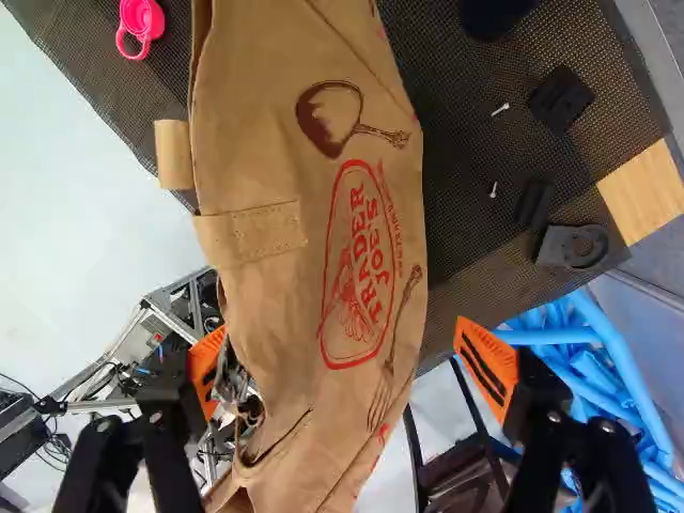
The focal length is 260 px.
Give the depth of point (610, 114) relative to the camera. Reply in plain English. The camera sees point (610, 114) at a depth of 0.322 m.
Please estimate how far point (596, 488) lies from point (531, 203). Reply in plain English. The distance of point (596, 488) from point (531, 203) is about 0.377 m.
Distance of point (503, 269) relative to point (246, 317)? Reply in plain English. Going straight from point (246, 317) to point (503, 269) covers 0.409 m.
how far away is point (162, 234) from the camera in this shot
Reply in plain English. The distance from the camera to point (162, 234) is 1.162 m.
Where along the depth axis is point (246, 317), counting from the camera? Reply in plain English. Point (246, 317) appears at a camera distance of 0.120 m.
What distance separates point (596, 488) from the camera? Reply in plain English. Seen from the camera, point (596, 488) lies at a depth of 0.080 m.
